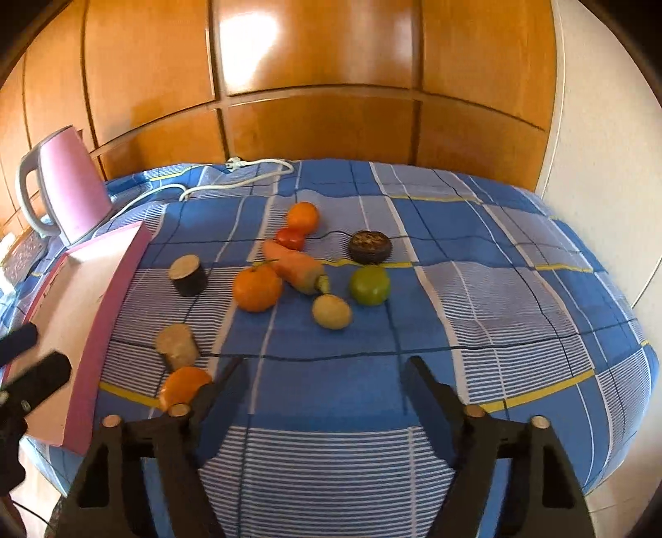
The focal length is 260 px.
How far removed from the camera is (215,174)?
1.448 ft

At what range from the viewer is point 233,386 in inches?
3.67

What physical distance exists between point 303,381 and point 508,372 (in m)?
0.15

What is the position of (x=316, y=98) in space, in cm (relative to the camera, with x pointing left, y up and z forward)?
(1.9, 36.1, 38.6)

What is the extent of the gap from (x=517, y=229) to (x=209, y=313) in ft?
1.33

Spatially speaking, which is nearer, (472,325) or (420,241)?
(472,325)

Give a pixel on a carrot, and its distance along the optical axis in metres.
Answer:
(296, 265), 0.209 metres

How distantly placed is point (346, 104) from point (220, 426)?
0.52m

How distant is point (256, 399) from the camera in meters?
0.15

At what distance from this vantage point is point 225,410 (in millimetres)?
83

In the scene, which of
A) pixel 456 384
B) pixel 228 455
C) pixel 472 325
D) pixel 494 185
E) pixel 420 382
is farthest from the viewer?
pixel 494 185

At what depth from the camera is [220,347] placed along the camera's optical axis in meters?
0.18

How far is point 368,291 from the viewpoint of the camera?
19.2 centimetres

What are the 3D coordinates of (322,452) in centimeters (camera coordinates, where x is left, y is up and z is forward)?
(0.2, -9.1, 12.1)

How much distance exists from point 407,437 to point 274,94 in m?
0.54

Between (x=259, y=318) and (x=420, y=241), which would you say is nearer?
(x=259, y=318)

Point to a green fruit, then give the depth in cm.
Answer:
[369,284], 19.2 cm

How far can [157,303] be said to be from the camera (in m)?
0.21

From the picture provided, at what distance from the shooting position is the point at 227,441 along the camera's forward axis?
0.12 m
